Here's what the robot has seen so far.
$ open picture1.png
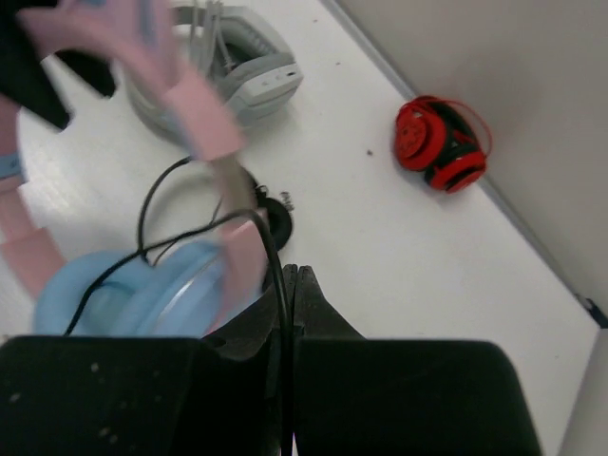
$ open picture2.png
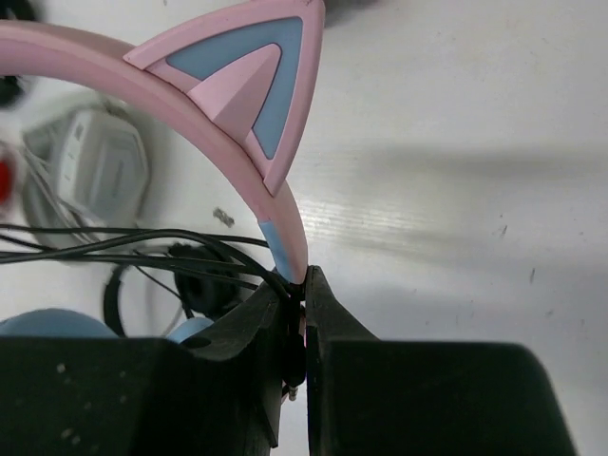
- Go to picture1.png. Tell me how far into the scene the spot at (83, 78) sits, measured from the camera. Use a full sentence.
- Looking through the camera, the spot at (83, 78) is about 19.2 cm away.
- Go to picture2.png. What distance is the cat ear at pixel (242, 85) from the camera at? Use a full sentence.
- The camera sees the cat ear at pixel (242, 85) at a depth of 9.4 cm.
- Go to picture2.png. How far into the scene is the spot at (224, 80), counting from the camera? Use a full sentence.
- From where the picture was taken, the spot at (224, 80) is about 9.3 cm away.
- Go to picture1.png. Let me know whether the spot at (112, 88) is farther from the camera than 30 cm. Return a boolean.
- False
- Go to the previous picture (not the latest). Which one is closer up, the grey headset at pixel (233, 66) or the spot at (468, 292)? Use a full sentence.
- Depth-wise, of the grey headset at pixel (233, 66) and the spot at (468, 292), the nearer is the grey headset at pixel (233, 66).
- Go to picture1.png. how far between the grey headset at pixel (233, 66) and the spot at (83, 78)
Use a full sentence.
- A string stretched from the grey headset at pixel (233, 66) to the spot at (83, 78) would measure 29.1 cm.
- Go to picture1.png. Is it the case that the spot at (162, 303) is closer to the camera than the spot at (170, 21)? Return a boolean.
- False
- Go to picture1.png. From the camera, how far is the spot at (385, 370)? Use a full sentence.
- Looking through the camera, the spot at (385, 370) is about 3.2 cm away.
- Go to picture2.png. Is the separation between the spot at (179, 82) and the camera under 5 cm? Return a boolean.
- False
